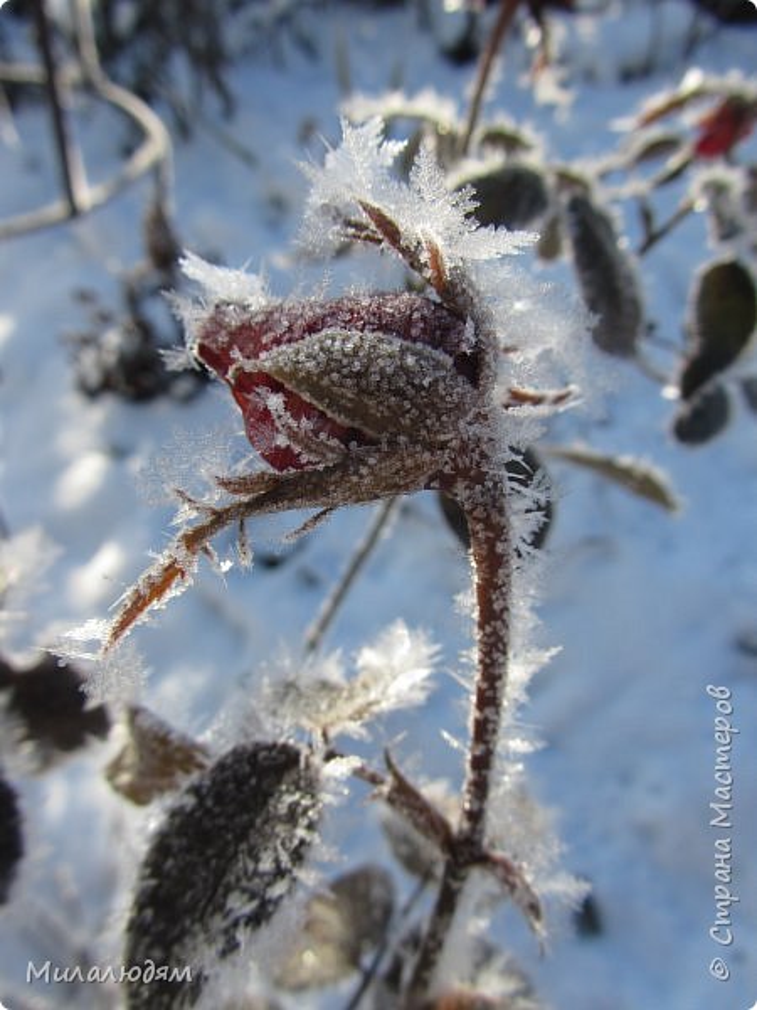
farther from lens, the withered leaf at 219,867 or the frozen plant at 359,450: the withered leaf
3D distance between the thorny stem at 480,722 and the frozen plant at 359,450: 29 mm
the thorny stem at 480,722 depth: 111 mm
